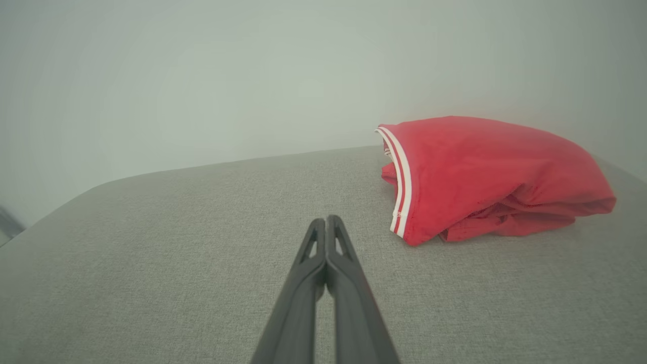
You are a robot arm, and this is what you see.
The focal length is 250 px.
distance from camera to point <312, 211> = 33 cm
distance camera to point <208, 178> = 48 cm
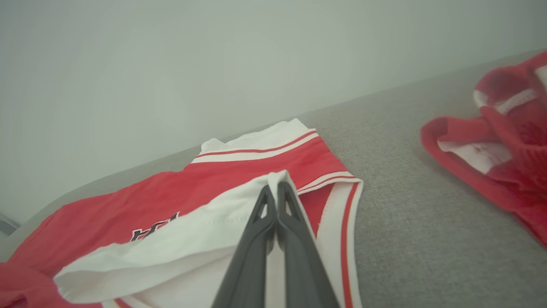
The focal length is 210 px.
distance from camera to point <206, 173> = 23 cm
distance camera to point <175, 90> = 51 cm
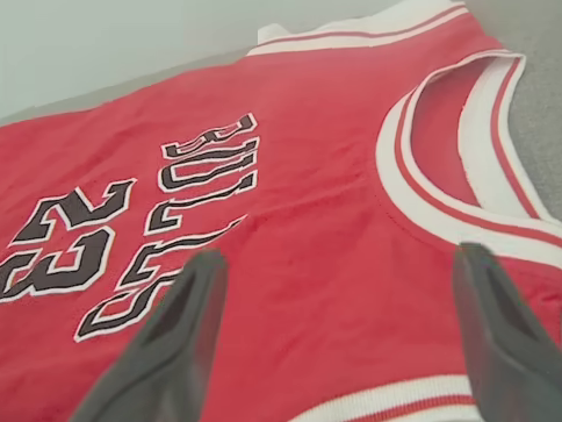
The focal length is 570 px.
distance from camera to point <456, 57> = 31 cm
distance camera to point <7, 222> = 36 cm
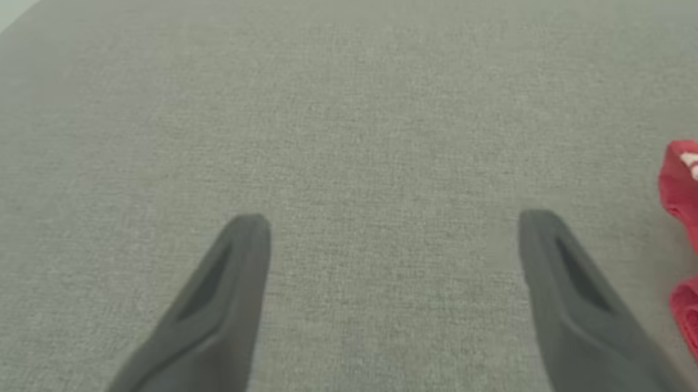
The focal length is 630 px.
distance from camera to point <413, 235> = 25 cm
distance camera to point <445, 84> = 33 cm
